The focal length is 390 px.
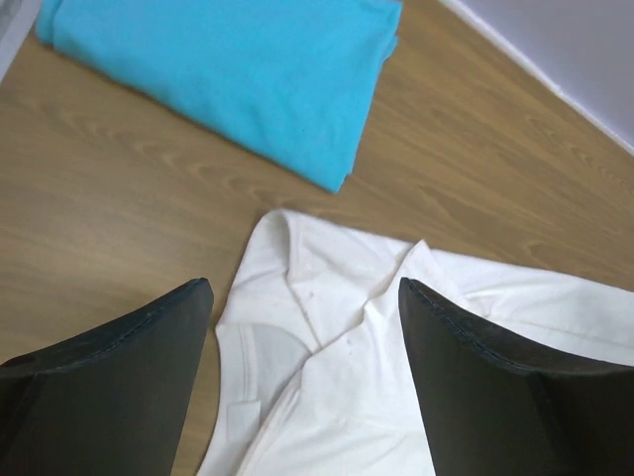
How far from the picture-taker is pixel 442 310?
0.11m

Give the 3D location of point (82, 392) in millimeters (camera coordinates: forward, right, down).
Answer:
(70, -43, 27)

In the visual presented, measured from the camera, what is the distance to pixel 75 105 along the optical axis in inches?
11.13

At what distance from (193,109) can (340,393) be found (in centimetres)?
26.8

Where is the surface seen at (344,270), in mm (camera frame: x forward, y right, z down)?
(352, 22, 24)

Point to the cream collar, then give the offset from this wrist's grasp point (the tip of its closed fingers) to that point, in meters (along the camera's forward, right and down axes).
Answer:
(327,326), offset (0.198, 0.013, 0.058)

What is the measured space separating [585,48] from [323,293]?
47.5 centimetres

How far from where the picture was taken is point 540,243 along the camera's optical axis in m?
0.50

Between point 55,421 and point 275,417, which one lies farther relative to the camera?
point 275,417

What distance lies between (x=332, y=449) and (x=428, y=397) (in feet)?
0.85

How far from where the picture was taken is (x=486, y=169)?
468 mm

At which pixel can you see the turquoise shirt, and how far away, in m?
[228, 79], 0.313 m

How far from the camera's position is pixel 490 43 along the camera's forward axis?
1.622 ft

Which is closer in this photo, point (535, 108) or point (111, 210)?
point (111, 210)

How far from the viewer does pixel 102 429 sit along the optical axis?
0.248 ft

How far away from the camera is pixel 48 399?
0.199ft

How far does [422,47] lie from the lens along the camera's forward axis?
0.44 metres

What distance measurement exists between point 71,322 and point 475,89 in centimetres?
48.4

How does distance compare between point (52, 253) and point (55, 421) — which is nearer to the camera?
point (55, 421)
